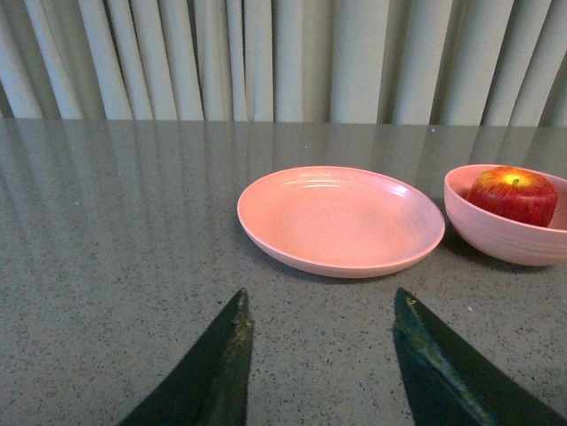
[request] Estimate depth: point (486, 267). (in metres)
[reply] 0.309
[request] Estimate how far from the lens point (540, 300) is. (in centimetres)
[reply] 27.2
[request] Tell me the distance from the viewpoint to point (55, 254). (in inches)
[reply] 12.3
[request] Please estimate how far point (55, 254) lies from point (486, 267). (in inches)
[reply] 15.0
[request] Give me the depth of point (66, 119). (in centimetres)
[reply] 71.3
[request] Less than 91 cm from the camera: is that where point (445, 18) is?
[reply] yes
